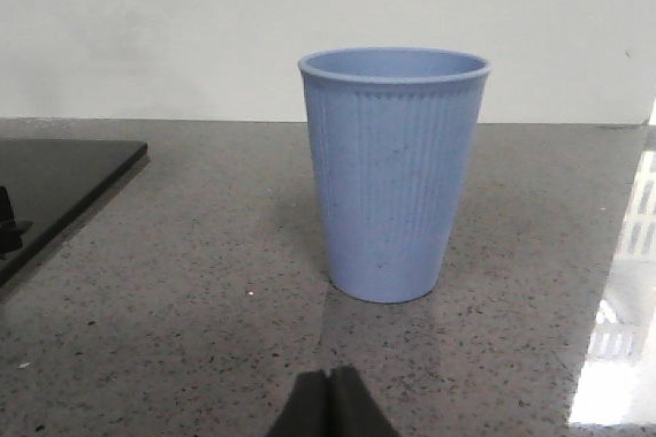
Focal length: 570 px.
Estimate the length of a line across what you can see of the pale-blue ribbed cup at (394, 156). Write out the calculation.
Real span ≈ 12.5 cm
Edges: (394, 48), (394, 301)
Apparent span = 301 − 48 = 253 px
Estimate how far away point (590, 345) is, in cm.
24.4
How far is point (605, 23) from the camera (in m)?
0.514
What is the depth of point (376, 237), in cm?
24.8
